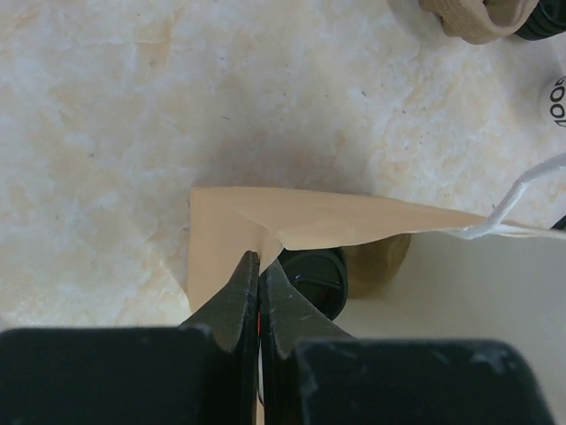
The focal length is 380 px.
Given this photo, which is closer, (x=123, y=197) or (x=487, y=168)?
(x=123, y=197)

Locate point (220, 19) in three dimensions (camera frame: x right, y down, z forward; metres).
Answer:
(-0.060, -0.185, 0.363)

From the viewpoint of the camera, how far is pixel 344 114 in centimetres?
42.0

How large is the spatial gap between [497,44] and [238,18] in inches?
12.96

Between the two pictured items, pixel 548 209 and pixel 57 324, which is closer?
pixel 57 324

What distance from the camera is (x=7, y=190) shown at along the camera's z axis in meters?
0.313

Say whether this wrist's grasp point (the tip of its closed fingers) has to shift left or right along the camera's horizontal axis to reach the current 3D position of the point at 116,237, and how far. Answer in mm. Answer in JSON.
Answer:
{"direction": "left", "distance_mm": 148}

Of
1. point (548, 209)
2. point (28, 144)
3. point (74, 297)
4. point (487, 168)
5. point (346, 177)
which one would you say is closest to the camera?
point (28, 144)

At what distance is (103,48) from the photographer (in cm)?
32.9

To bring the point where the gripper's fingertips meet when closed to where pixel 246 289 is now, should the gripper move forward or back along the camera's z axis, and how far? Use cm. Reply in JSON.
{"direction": "back", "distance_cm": 4.7}

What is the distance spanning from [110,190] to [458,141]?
1.320 ft

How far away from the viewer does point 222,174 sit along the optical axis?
37.9 cm

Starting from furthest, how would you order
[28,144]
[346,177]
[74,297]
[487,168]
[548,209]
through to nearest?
[548,209] → [487,168] → [346,177] → [74,297] → [28,144]

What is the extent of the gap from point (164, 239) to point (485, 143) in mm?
406

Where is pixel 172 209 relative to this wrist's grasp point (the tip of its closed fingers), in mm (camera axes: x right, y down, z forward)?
(-98, -22, 216)

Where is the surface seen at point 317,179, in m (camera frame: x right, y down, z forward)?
(0.036, -0.036, 0.414)

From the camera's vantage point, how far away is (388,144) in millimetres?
444

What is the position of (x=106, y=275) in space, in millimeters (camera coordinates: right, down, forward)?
(-166, 60, 350)

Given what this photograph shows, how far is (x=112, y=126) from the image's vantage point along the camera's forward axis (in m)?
0.338

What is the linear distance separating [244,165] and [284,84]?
93 millimetres

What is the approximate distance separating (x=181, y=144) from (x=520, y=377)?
359mm

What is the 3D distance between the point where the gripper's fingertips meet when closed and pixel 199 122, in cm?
25.2

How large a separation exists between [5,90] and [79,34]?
78 mm

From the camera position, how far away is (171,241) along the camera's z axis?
0.368 metres

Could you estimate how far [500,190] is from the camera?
51.2 centimetres

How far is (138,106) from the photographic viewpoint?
0.344 metres

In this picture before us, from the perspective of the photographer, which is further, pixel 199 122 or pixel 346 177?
pixel 346 177
